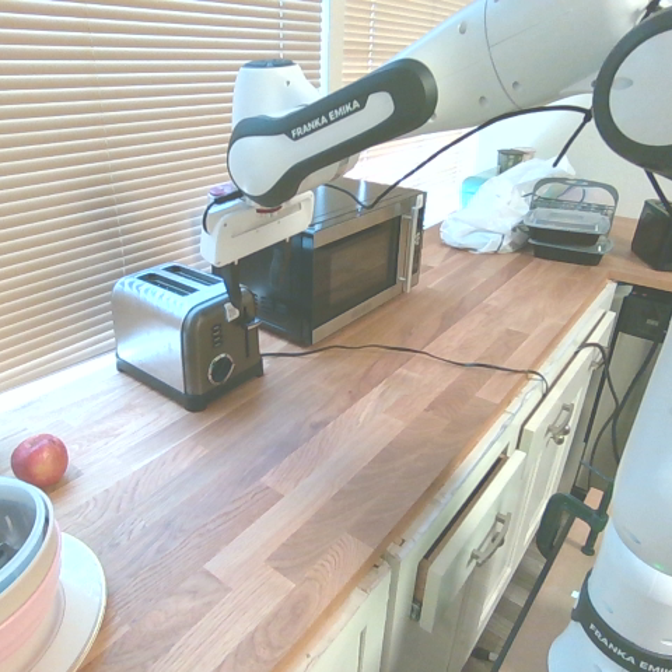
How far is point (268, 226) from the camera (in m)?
0.82
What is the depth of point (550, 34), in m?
0.44
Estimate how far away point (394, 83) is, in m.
0.51
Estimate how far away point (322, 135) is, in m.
0.56
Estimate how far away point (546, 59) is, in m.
0.46
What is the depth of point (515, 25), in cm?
45.6
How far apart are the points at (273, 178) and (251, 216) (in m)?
0.18
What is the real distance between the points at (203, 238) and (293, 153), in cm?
23.0
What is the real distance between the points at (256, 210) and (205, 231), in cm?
7.8
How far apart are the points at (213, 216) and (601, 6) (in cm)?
47.9
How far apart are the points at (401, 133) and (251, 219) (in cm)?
30.1
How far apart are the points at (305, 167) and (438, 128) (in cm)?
13.7
